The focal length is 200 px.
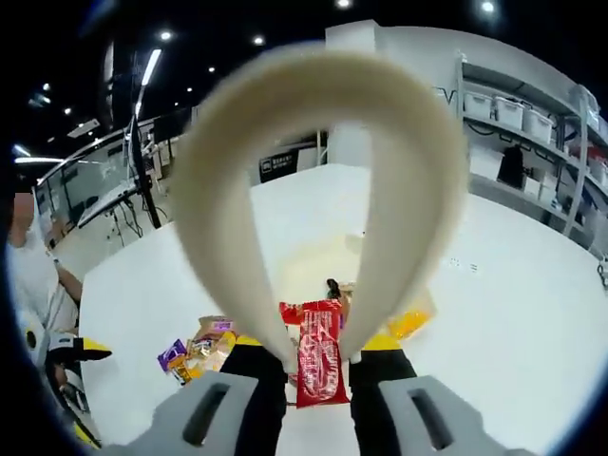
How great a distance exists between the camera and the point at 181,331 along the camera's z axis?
0.651ft

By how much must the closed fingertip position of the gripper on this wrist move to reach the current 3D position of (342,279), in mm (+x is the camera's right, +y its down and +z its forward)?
(28, 7, 150)

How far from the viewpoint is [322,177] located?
0.769 m

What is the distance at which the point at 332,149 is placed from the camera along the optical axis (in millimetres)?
2977

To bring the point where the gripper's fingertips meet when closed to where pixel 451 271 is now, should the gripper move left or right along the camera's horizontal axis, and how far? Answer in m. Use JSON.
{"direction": "right", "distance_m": 0.227}

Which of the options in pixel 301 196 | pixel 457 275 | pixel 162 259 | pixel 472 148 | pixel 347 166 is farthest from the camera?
pixel 472 148

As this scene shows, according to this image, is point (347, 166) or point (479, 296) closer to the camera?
point (479, 296)

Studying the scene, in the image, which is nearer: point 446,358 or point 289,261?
point 446,358

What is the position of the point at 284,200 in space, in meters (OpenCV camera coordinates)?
(-0.084, -0.099, 0.553)

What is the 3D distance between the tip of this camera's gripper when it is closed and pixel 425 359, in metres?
0.145

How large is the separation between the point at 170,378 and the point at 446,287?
1.294ft

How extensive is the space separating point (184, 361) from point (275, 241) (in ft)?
0.876

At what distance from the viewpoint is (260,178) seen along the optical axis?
206.3 centimetres

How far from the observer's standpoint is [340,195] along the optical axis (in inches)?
23.02

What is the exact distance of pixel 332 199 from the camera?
552mm

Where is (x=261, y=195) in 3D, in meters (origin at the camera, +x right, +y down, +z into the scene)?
(-0.166, -0.128, 0.604)

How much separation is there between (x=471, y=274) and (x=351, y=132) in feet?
9.731

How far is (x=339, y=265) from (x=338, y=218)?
0.175m

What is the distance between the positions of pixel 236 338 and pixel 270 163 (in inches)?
85.74

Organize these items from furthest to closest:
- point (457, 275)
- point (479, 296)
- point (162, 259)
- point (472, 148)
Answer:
point (472, 148) > point (162, 259) > point (457, 275) > point (479, 296)

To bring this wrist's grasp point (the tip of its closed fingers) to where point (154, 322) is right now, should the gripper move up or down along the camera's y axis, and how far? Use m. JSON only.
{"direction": "down", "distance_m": 0.070}

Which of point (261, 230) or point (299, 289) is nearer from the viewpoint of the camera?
point (299, 289)

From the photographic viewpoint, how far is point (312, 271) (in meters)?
0.295

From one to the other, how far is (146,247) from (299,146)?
2.371 meters

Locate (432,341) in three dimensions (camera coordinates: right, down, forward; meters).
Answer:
(0.141, 0.126, 0.185)

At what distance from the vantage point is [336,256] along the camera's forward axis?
322 mm

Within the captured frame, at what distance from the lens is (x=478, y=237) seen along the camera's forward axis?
0.376 metres
